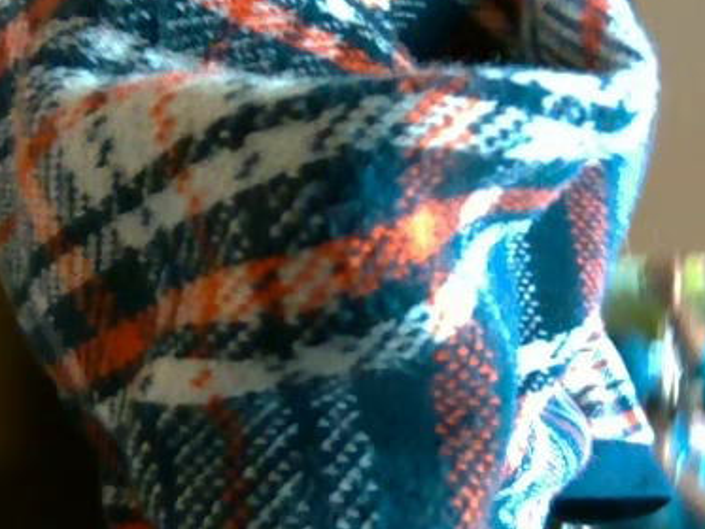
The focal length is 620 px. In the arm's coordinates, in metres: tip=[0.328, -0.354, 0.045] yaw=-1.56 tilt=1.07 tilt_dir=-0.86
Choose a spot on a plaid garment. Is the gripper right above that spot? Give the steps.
Plaid garment: pixel (309, 123)
Where the gripper would land: (68, 448)
Error right in the picture ≈ -0.029 m (measured in the arm's xy plane; from this camera angle, the point appears right of the landing spot)
Error up in the picture ≈ 0.045 m
Picture right, in the arm's axes = (cos(yaw), sin(yaw)) = (cos(-1.56), sin(-1.56)) = (0.011, -1.000)
Picture up, in the arm's axes = (-sin(yaw), cos(yaw)) = (1.000, 0.011)
Move = error right × picture right + error up × picture up = -0.029 × (0.011, -1.000) + 0.045 × (1.000, 0.011) = (0.045, 0.029) m
Goal = tip + move = (0.328, -0.354) + (0.045, 0.029) = (0.373, -0.325) m
Length of the move = √(0.045² + 0.029²) = 0.054 m
Lined up (within 0.02 m)? 0.054 ≥ 0.02, so no
